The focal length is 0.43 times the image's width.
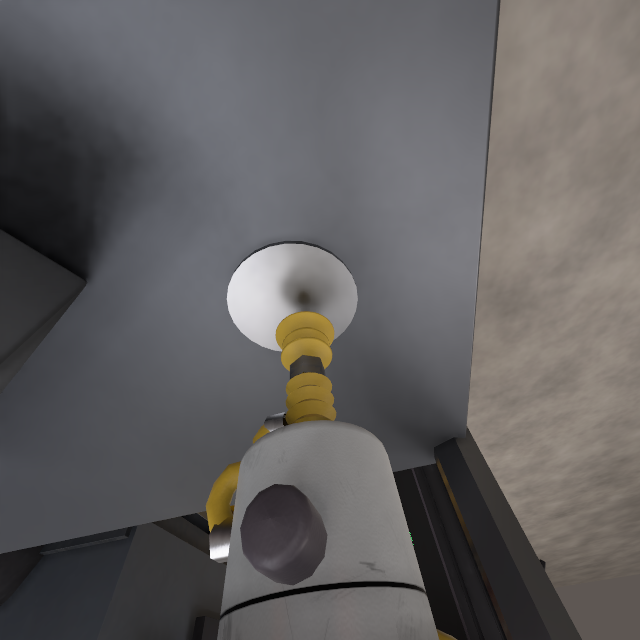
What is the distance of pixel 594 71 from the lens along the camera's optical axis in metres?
0.706

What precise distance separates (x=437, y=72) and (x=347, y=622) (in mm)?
135

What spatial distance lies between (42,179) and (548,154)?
1.093m

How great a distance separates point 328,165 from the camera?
0.105 metres

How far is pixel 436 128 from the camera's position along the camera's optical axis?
0.331 ft

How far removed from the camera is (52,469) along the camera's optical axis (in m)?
0.207

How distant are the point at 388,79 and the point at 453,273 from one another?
8.1 centimetres

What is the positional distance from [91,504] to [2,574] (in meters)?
1.208

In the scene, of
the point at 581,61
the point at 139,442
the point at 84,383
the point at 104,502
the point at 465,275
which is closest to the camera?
the point at 465,275

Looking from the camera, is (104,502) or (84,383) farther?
(104,502)

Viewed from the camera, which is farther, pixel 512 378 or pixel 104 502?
pixel 512 378

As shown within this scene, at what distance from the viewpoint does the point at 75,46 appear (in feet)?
0.269

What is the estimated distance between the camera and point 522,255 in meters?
0.995

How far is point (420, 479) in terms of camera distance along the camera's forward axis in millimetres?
857

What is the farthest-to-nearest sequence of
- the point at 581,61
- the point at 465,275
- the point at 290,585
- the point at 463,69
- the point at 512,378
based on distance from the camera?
1. the point at 512,378
2. the point at 581,61
3. the point at 465,275
4. the point at 463,69
5. the point at 290,585

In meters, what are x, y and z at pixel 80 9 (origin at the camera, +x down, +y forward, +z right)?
(-0.082, 0.078, -0.063)

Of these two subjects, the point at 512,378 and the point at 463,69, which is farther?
the point at 512,378

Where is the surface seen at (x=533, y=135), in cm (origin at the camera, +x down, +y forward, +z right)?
(-48.9, 77.8, 56.6)

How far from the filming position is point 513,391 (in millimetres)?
1457

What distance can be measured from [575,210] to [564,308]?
0.416 meters

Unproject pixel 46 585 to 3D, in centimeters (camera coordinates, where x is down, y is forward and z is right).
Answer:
(82.7, 91.5, -85.2)

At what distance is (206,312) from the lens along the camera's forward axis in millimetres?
138

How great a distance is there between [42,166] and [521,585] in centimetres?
28.6
